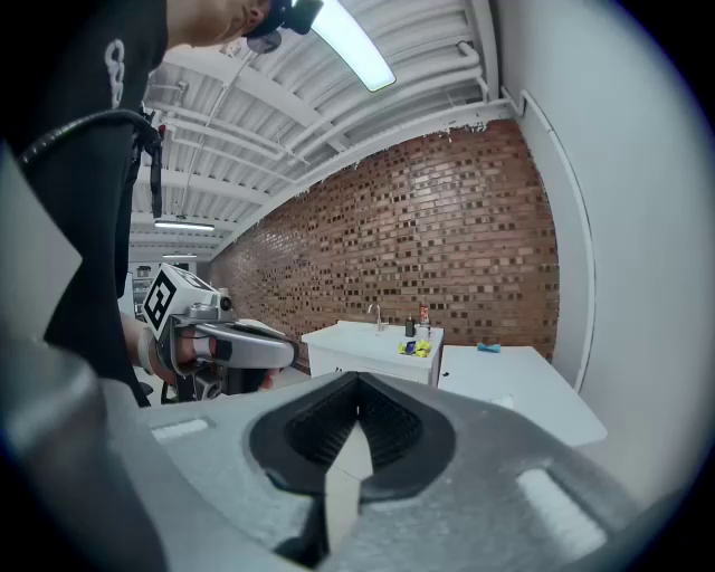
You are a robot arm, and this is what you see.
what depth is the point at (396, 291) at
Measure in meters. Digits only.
1.38
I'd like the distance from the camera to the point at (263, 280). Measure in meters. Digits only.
2.56
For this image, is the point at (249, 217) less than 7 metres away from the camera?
Yep.
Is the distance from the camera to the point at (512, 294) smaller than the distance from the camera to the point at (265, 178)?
Yep.
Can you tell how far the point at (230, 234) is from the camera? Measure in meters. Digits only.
3.56
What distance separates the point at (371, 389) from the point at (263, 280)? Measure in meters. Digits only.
2.95
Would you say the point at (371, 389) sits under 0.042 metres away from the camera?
Nope.
